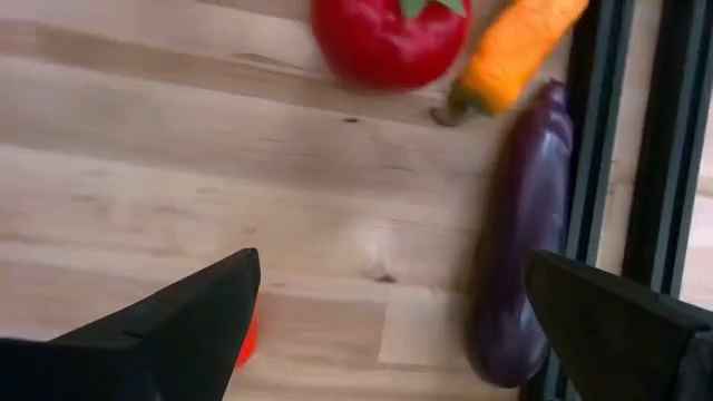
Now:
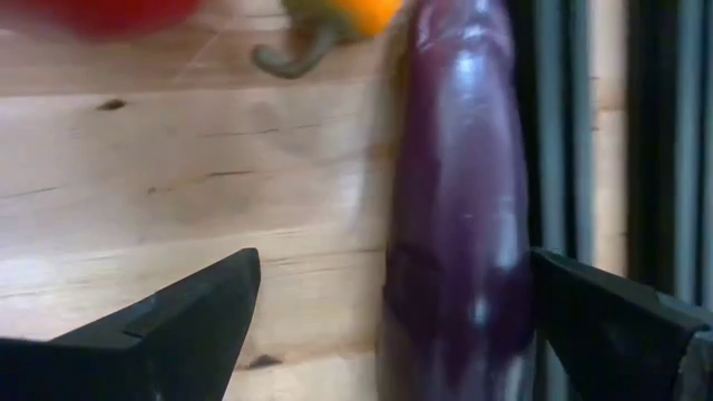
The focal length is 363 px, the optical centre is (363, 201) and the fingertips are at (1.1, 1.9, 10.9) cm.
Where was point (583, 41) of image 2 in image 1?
[609, 141]
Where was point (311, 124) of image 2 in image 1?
[448, 152]
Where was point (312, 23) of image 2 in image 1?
[466, 102]
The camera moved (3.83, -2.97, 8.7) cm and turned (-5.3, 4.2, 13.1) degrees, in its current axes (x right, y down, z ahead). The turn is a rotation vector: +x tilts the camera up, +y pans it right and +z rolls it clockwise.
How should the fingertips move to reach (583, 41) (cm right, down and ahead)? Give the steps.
Same point in image 1: (609, 141)
Lens distortion: small, but the shift is too small to rely on once the turn is undone
Depth by eye ≈ 11.2 cm
Right of the camera = (x − centre x) × depth ÷ focal length = (583 − 363) × 11.2 ÷ 363 = 6.8 cm
Down from the camera = (y − centre y) × depth ÷ focal length = (41 − 201) × 11.2 ÷ 363 = -4.9 cm
From the fingertips = (right, down, depth) − fingertips = (6.8, -4.9, 11.2) − (1.1, 1.9, 10.9) = (5.7, -6.8, 0.3) cm
Between the fingers? no
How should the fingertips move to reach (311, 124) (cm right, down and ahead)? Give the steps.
Same point in image 1: (448, 152)
Lens distortion: small
With the camera's turn undone = (448, 152) rotated by (5.3, -4.2, -13.1) degrees = (405, 103)
Shift in x = 405 − 311 = 94 px
Pixels from centre = 405 − 363 = 42 px
Depth = (focal length × move right − pixels from centre × move ahead) ÷ shift = (363 × 3.83 − 42 × 8.7) ÷ 94 = (1390.29 − 365.4) ÷ 94 = 1024.89 ÷ 94 = 10.9 cm
Right of the camera = (x − centre x) × depth ÷ focal length = (311 − 363) × 10.9 ÷ 363 = -1.6 cm
Down from the camera = (y − centre y) × depth ÷ focal length = (124 − 201) × 10.9 ÷ 363 = -2.3 cm
From the fingertips = (right, down, depth) − fingertips = (-1.6, -2.3, 10.9) − (1.1, 1.9, 10.9) = (-2.7, -4.2, 0.0) cm
Between the fingers? no
